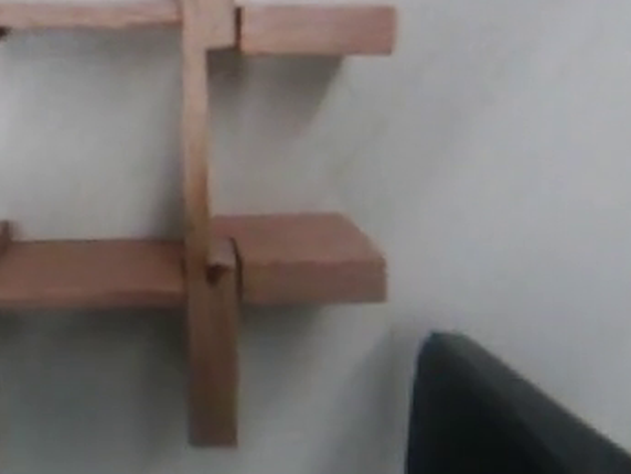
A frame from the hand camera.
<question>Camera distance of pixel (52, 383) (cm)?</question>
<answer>13.2 centimetres</answer>
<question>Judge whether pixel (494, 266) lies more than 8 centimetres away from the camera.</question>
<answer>Yep</answer>
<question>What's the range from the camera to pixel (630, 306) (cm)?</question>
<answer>14.3 centimetres</answer>
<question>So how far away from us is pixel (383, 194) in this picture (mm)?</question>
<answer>134 millimetres</answer>
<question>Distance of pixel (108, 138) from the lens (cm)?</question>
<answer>12.6 centimetres</answer>
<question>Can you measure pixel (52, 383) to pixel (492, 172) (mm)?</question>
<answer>72 millimetres</answer>
